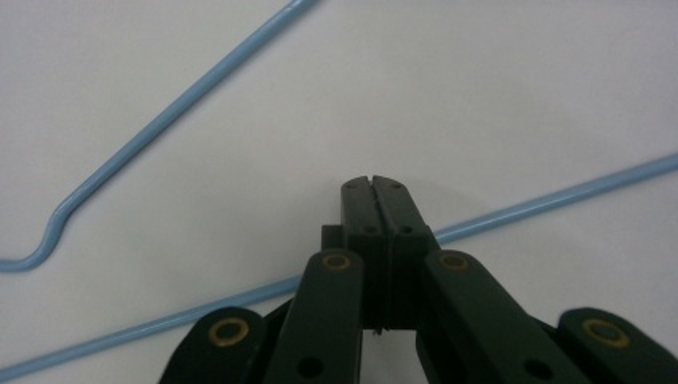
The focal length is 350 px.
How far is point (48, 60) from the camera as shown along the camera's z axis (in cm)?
14.6

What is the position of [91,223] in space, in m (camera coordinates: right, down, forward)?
(-0.093, 0.012, 0.130)

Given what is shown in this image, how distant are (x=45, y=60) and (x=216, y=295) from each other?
126mm

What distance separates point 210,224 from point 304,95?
0.189 ft

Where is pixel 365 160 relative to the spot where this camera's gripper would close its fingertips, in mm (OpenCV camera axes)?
(0, -17, 7)

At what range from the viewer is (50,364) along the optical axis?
0.123m

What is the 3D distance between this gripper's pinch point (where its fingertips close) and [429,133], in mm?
35

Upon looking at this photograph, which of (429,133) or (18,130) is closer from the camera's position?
(429,133)

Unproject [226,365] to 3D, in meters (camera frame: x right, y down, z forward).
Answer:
(-0.016, 0.024, 0.048)

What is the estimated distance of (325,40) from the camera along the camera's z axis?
13.0 cm

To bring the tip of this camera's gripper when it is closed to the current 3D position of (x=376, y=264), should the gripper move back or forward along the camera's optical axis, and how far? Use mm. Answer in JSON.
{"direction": "back", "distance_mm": 39}

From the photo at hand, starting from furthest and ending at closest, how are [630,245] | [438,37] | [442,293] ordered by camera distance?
1. [438,37]
2. [630,245]
3. [442,293]

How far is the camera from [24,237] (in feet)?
0.435

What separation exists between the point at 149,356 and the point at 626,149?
17.1 centimetres

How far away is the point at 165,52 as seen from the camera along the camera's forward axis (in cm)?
13.9

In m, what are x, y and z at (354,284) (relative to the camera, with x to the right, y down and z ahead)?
(0.003, 0.016, 0.062)

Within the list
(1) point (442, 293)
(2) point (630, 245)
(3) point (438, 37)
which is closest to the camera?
(1) point (442, 293)

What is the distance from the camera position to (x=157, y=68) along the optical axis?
13.8 cm

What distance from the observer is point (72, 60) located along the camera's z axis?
144mm

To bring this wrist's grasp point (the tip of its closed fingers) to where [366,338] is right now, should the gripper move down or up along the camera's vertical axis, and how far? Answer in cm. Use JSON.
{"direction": "down", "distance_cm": 3.9}

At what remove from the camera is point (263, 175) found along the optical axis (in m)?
0.124

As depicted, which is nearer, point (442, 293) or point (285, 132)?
point (442, 293)

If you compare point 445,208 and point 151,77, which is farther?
point 151,77

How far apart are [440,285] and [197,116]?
0.110m

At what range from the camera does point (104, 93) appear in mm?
139

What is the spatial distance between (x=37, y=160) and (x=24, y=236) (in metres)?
0.030

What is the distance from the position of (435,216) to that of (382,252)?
4.6cm
